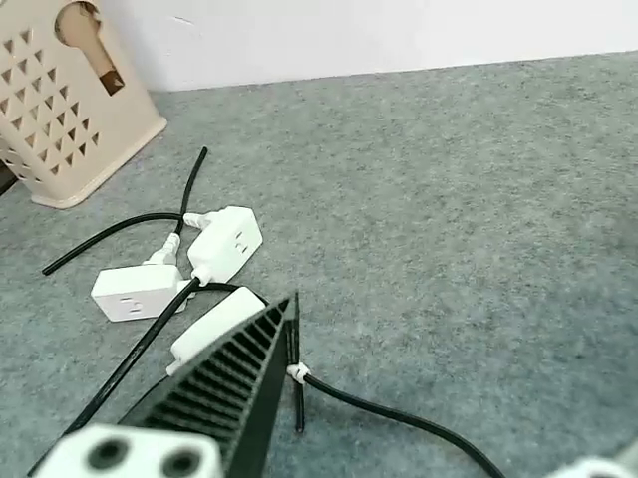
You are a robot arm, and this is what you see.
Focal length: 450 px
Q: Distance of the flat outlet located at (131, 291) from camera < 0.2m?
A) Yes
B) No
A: B
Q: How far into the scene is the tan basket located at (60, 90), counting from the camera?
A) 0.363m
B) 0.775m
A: A
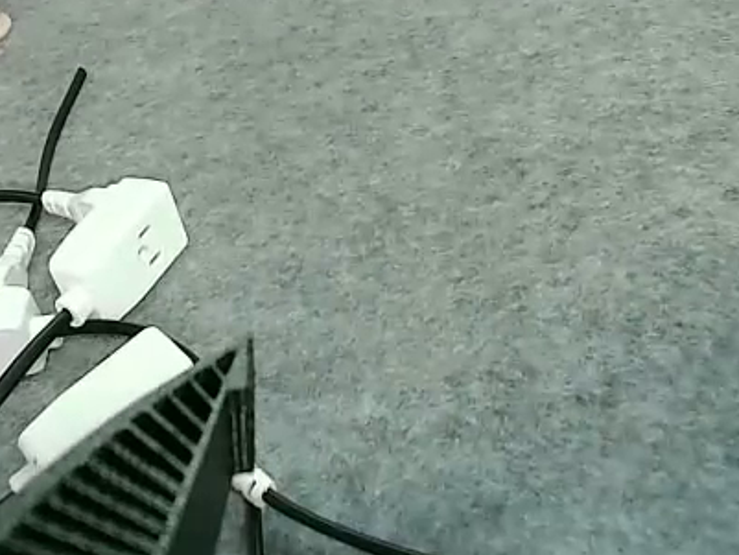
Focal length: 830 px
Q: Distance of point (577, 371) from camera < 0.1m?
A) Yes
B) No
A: B
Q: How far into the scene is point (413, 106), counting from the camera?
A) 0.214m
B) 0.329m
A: B
